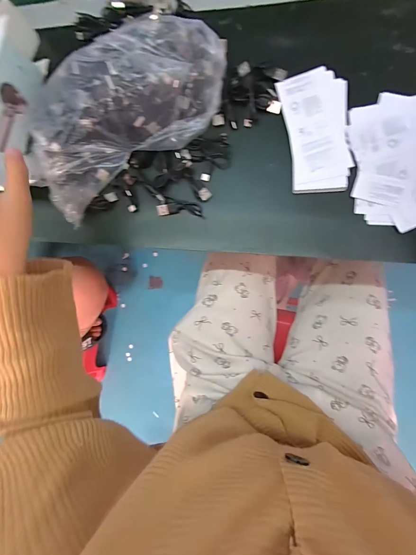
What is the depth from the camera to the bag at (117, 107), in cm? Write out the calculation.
Edges: (40, 175), (222, 38)
True size across the view ≈ 26.2 cm
Apparent size = √((222 - 40)² + (175 - 38)²) = 228 px
Focal length ≈ 290 px
Distance = focal length · true size / apparent size = 290 · 26.2 / 228 = 33.3 cm
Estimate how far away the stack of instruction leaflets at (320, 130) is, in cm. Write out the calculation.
Edges: (310, 70), (330, 192)
True size across the view ≈ 14.0 cm
Apparent size = √((330 - 310)² + (192 - 70)²) = 124 px
Distance = focal length · true size / apparent size = 290 · 14.0 / 124 = 32.7 cm
